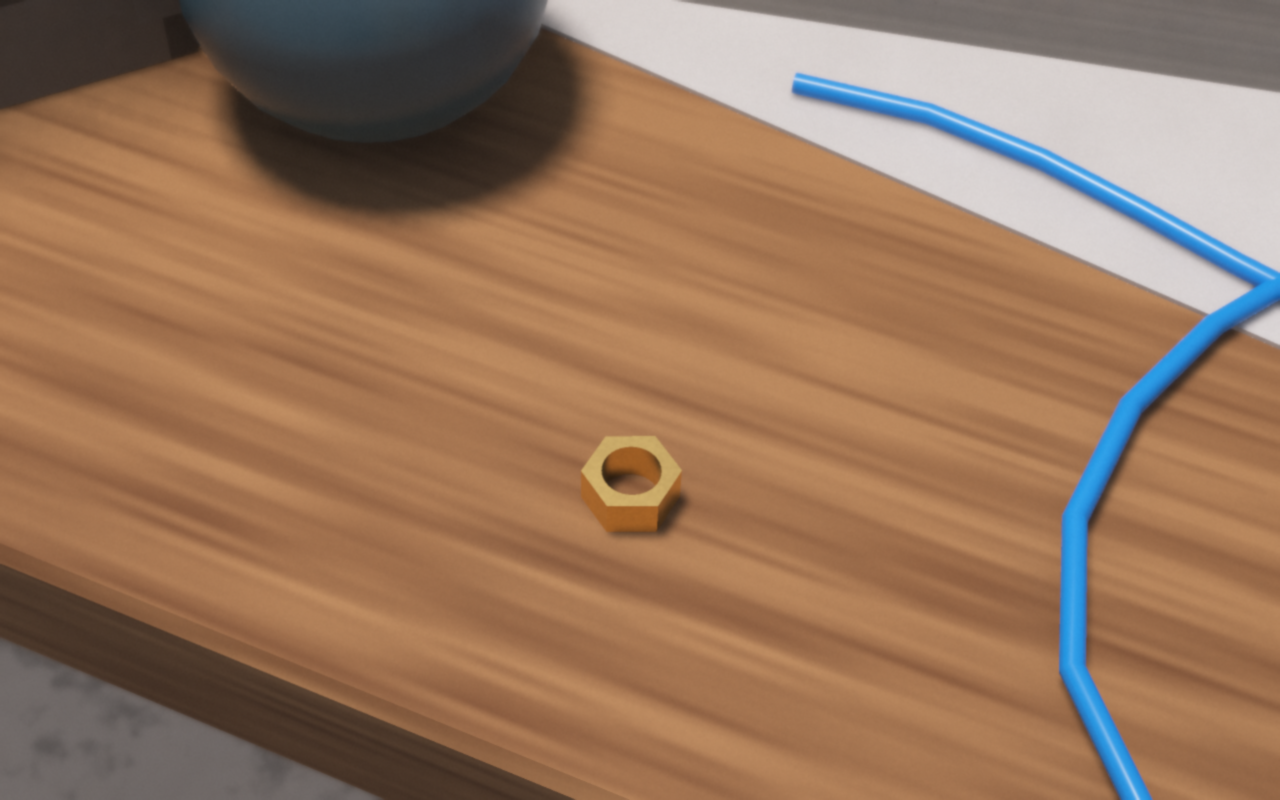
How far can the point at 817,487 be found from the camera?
0.276 m

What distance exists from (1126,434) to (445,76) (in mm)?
120

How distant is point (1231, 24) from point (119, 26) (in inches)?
7.76

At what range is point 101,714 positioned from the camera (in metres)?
1.054

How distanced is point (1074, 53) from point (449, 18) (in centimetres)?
12.3

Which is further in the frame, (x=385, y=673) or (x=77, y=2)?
(x=77, y=2)

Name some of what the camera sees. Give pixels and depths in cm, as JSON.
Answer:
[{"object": "nut", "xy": [634, 462], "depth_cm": 27.5}]

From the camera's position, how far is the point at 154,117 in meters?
0.324

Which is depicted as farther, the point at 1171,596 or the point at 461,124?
the point at 461,124

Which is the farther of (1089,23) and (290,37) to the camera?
(1089,23)

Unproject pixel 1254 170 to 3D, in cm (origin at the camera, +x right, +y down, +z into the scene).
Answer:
(10.8, -4.0, 32.2)

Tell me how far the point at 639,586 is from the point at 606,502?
0.013 meters

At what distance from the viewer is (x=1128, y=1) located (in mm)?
327

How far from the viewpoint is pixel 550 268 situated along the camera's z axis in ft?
0.997

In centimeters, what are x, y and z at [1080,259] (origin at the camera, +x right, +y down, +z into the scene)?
(7.4, -2.4, 30.8)

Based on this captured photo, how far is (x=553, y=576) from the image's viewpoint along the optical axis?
0.265 m

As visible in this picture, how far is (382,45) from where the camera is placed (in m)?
0.282

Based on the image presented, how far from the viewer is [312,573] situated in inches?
10.40
